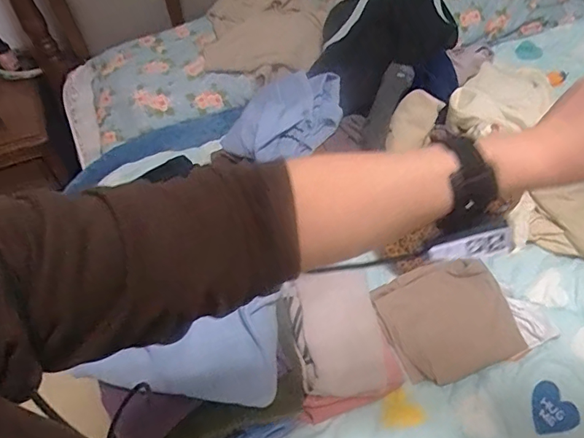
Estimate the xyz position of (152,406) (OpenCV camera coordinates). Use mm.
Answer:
(-201, 270, 678)

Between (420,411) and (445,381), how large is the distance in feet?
0.26

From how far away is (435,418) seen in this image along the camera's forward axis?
843 mm

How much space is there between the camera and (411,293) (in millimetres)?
940

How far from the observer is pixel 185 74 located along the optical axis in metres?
1.25

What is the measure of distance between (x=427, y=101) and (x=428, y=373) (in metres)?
0.56

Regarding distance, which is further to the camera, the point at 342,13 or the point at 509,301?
the point at 342,13

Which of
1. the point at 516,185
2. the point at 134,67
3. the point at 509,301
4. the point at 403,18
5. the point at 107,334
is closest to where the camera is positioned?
the point at 107,334

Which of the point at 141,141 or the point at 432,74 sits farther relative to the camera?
the point at 141,141

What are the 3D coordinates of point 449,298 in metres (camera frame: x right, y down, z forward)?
(0.319, 0.160, 0.931)

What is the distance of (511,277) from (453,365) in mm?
234

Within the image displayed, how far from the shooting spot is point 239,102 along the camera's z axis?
3.933 feet

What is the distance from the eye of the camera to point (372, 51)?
3.769 feet

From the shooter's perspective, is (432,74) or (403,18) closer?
(432,74)

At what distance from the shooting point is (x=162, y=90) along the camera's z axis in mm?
1247

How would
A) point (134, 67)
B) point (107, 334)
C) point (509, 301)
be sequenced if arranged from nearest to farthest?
1. point (107, 334)
2. point (509, 301)
3. point (134, 67)

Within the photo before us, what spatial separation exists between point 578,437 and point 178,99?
3.676 feet

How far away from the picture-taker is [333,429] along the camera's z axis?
2.751 ft

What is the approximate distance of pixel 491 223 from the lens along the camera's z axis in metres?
0.34

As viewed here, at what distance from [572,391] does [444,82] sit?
2.228 feet

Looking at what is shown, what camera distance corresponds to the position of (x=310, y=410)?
0.82m

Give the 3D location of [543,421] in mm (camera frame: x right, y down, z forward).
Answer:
(450, 362, 810)

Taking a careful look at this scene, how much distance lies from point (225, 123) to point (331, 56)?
0.32 m
